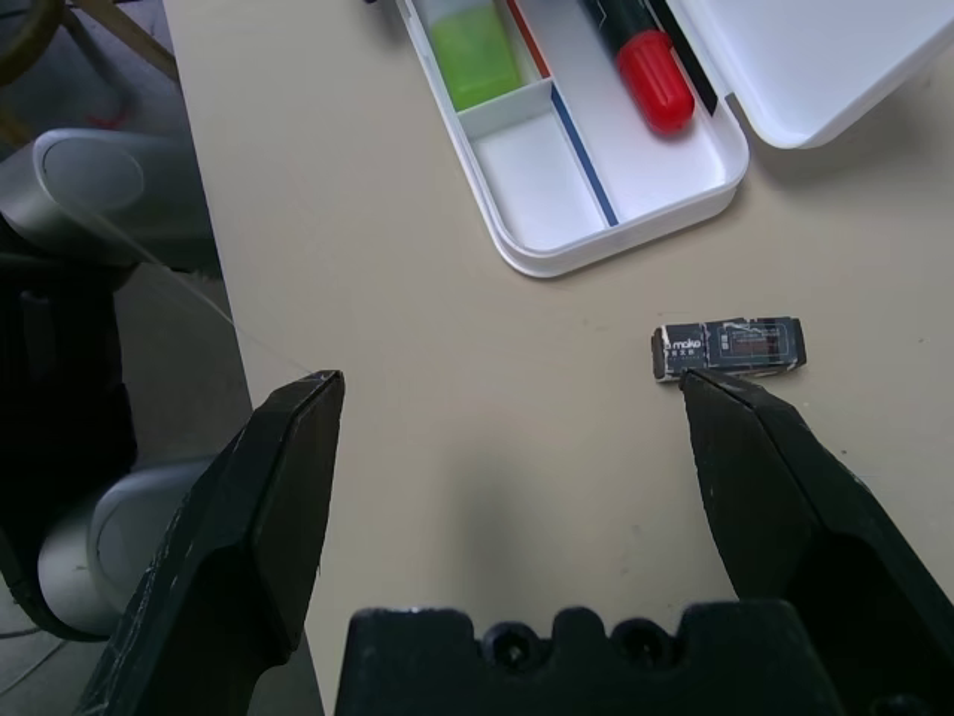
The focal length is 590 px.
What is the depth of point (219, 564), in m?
0.073
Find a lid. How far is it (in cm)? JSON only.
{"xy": [807, 66], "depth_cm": 17.1}
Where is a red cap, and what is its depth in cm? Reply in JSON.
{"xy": [650, 73], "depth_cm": 19.9}
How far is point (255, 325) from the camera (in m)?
0.208
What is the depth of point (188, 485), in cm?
34.3
